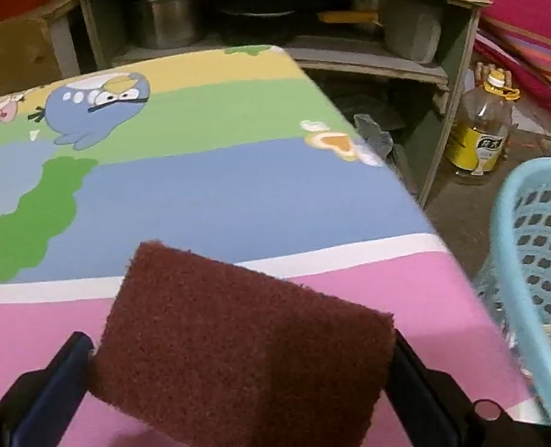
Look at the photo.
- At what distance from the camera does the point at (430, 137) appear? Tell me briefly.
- It's roughly 79 cm from the lens.
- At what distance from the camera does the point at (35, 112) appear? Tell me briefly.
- It's roughly 28 cm from the lens.
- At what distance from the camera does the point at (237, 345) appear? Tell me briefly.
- It's roughly 10 cm from the lens.
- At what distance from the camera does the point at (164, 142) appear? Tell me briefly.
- It's roughly 25 cm from the lens.
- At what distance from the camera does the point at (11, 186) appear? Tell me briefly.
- It's roughly 22 cm from the lens.
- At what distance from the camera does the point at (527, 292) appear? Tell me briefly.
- It's roughly 14 cm from the lens.
